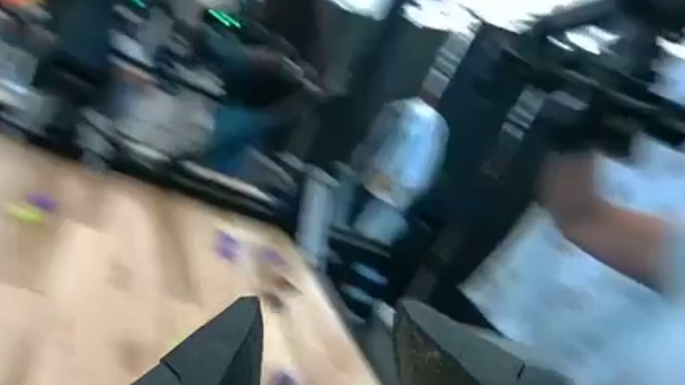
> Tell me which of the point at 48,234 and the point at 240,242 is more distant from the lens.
the point at 240,242
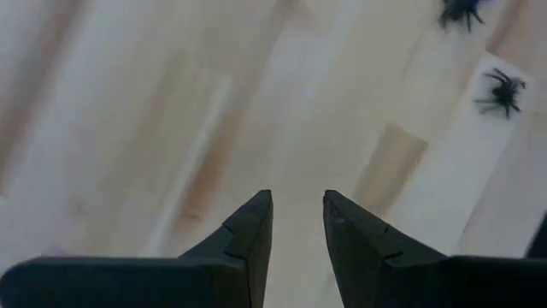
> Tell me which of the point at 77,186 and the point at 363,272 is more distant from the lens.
the point at 77,186
